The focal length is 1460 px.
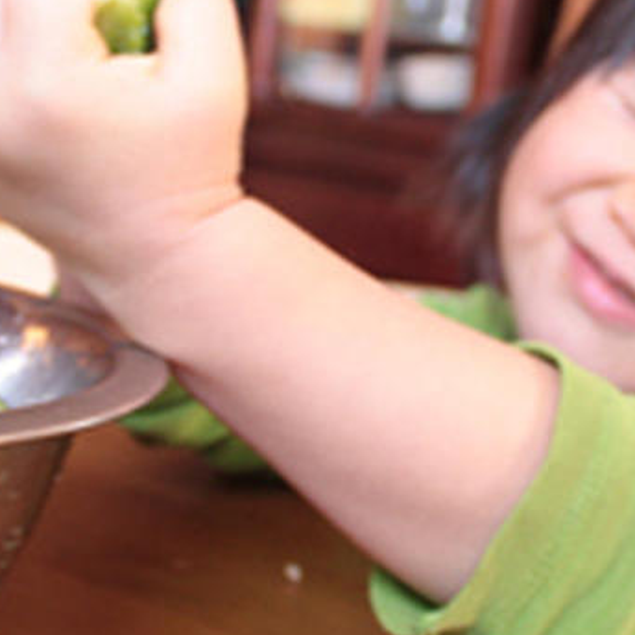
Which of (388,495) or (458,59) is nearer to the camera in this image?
(388,495)

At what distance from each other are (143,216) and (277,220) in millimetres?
52

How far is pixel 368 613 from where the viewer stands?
20.6 inches

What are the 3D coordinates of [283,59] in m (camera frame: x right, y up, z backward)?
(-0.07, 0.53, -3.00)

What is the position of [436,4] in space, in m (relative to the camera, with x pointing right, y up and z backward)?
(0.23, 0.61, -2.86)

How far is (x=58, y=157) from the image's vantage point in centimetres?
40

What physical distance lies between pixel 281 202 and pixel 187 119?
103 inches

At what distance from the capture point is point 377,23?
9.53 feet

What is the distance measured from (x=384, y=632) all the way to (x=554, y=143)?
1.14 ft

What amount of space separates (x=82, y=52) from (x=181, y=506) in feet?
0.95

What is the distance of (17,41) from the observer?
389 millimetres

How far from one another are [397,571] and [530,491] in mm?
52

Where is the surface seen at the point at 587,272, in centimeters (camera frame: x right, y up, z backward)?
(14, 2, -73)

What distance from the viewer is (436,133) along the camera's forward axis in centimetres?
278

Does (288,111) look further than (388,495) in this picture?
Yes

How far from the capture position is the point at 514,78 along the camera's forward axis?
8.90 feet

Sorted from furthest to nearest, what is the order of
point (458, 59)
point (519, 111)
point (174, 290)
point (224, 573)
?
point (458, 59) > point (519, 111) > point (224, 573) > point (174, 290)

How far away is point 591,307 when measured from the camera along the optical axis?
726 mm

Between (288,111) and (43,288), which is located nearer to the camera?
(43,288)

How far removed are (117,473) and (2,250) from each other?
0.35 meters

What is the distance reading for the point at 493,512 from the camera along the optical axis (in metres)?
0.46

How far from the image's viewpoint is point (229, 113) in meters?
0.41

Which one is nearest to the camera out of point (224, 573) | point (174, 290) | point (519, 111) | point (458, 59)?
point (174, 290)
